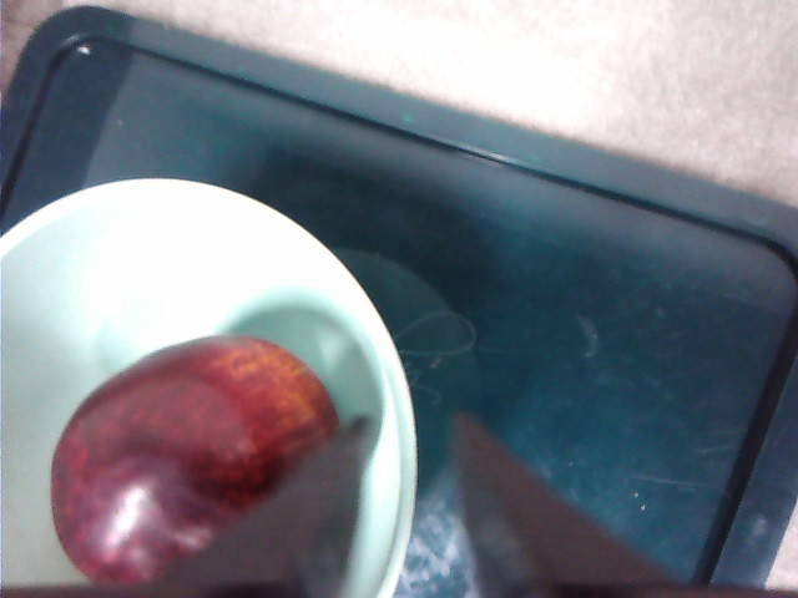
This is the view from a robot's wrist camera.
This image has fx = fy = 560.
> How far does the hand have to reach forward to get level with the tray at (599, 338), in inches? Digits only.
1.4
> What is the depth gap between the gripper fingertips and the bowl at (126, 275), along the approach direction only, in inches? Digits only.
1.4
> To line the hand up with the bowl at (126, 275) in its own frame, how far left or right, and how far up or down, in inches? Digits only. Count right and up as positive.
(-2.9, 1.0)
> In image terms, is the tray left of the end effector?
no
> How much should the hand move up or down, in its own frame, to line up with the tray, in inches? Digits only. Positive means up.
0.2
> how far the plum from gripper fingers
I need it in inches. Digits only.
1.8
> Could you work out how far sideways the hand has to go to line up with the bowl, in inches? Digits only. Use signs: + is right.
-2.9
